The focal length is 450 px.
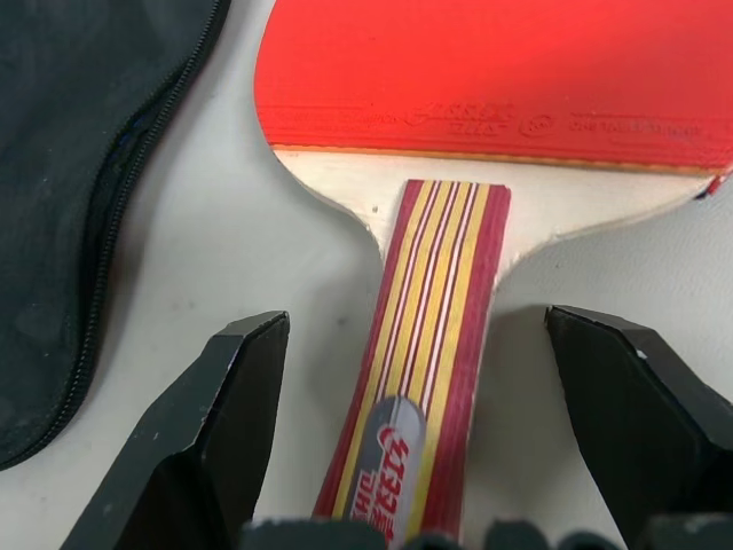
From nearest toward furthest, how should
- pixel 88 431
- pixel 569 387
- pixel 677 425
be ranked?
pixel 677 425 → pixel 569 387 → pixel 88 431

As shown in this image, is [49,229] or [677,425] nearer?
[677,425]

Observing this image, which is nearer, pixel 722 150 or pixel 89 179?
pixel 722 150

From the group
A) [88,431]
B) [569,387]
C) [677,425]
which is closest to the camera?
[677,425]

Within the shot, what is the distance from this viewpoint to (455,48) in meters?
0.113

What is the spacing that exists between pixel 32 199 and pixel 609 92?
16.8 cm

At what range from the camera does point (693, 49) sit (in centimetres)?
9.6

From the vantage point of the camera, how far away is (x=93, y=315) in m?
0.130

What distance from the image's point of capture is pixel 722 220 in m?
0.107

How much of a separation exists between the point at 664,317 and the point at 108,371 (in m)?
0.144

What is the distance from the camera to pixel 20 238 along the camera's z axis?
0.140 metres

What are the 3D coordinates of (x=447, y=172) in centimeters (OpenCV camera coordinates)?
(2.0, -2.4, 10.6)

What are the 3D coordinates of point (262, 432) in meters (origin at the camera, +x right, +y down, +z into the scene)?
(-0.017, 0.027, 0.077)

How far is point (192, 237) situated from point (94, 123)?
59 millimetres

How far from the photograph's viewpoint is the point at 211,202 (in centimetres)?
13.7

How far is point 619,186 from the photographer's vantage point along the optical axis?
9.4 cm

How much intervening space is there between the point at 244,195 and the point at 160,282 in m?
0.036

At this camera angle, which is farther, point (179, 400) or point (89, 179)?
point (89, 179)

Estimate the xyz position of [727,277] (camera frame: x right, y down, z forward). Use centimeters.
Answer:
(8.4, 0.1, 10.2)

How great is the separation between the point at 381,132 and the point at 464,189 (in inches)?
1.11

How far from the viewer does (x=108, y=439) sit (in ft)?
0.397

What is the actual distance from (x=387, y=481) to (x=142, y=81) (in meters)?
0.149

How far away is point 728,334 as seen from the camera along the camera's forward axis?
0.319ft
